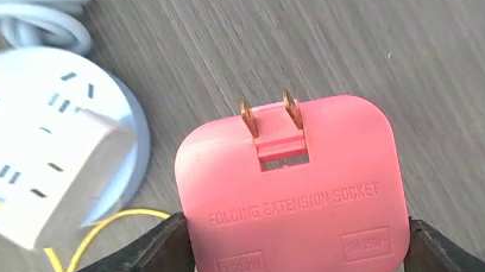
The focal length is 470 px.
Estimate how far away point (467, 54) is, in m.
0.304
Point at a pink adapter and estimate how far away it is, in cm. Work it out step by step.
Location: (291, 193)
Edge pixels: (185, 214), (400, 173)
Size in pixels = sqrt((400 - 185)^2 + (214 - 173)^2) = 219 px
Physical size ≈ 6.4 cm
Distance from the camera = focal length * physical size / size in pixels = 470 * 6.4 / 219 = 13.7 cm
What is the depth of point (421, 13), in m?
0.302
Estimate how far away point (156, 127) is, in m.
0.279
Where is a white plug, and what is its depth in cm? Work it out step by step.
Location: (73, 165)
Edge pixels: (14, 241), (94, 113)
Size in pixels = sqrt((94 - 14)^2 + (241 - 113)^2) = 151 px
Physical size ≈ 6.1 cm
Distance from the camera = focal length * physical size / size in pixels = 470 * 6.1 / 151 = 19.0 cm
